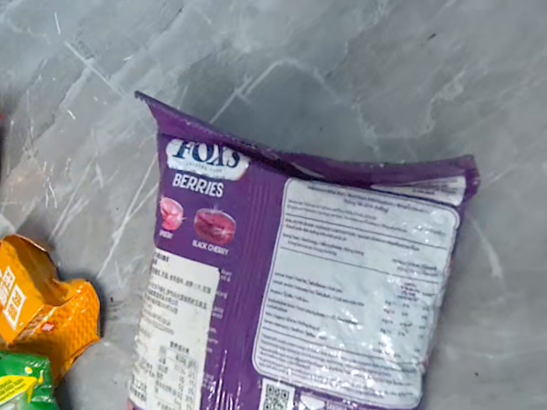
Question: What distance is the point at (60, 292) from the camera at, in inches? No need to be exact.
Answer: approximately 11 in

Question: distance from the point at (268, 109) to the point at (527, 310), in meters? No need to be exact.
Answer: approximately 0.12 m

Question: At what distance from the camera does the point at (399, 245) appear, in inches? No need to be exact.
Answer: approximately 6 in

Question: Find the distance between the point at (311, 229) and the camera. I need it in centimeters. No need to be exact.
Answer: approximately 17 cm

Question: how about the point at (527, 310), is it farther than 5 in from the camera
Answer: yes

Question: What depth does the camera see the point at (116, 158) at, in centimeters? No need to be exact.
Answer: approximately 27 cm

